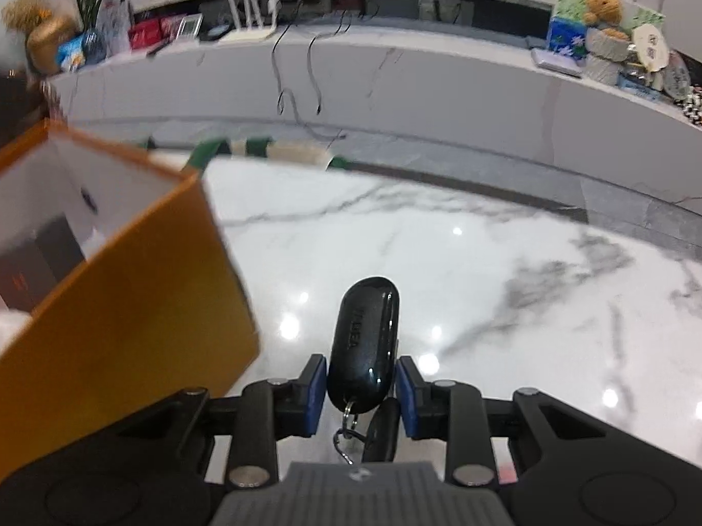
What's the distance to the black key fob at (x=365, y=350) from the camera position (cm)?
~13.5 cm.

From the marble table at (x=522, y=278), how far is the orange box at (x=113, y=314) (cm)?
~23.6 cm.

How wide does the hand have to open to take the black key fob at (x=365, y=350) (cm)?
~2.4 cm.

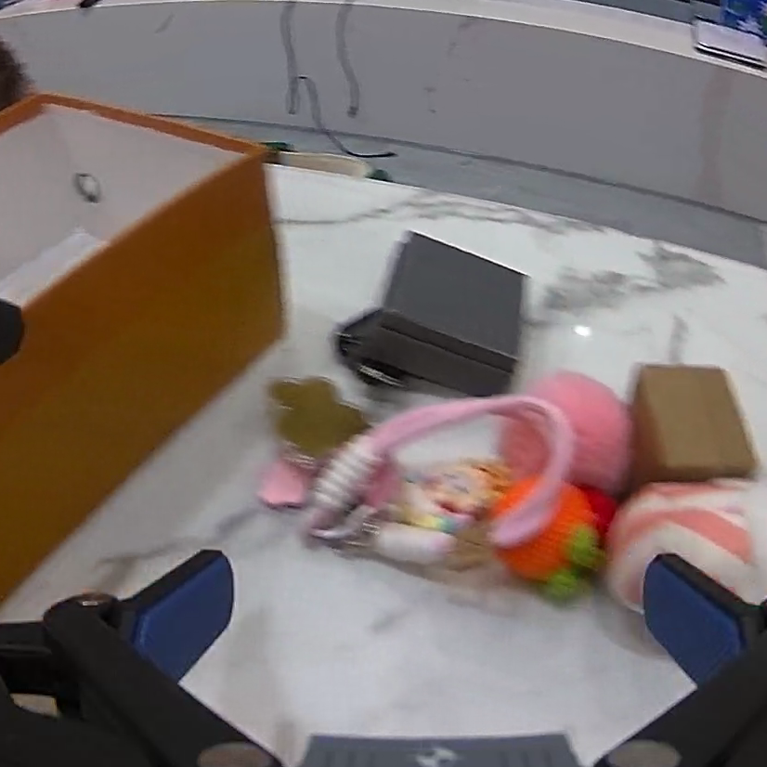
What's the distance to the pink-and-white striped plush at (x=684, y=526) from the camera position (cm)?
~23.2 cm.

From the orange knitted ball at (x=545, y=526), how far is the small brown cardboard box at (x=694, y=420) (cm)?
~7.7 cm.

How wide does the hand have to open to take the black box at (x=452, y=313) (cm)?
~7.0 cm.

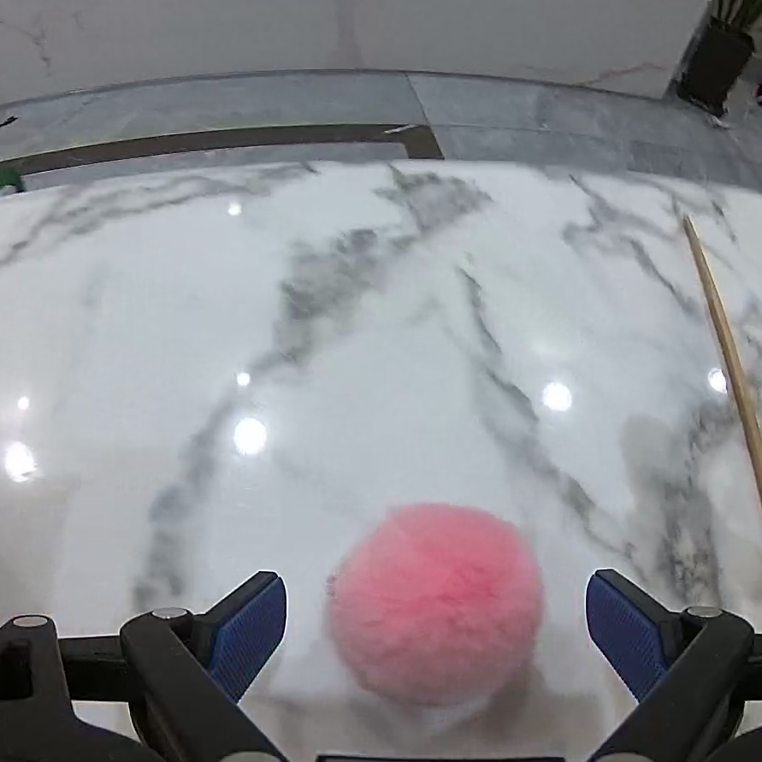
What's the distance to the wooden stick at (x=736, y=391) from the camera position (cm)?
~28.9 cm.

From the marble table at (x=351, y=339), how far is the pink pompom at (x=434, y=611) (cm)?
~13.2 cm.

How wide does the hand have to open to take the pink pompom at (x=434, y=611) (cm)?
~6.2 cm.

